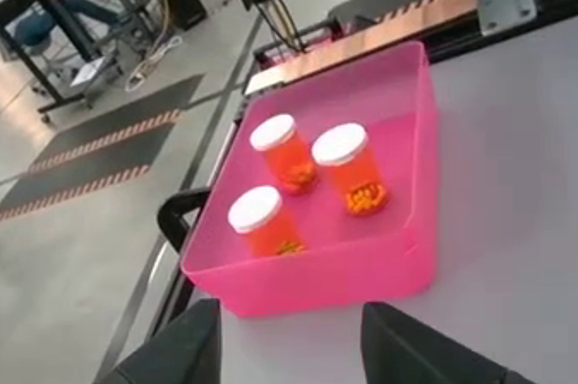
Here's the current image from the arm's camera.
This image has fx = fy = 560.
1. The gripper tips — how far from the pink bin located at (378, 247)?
Around 25.6 cm
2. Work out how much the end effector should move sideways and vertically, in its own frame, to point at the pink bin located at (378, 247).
Right: 7.5 cm; down: 7.8 cm
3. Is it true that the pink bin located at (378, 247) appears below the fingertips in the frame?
No
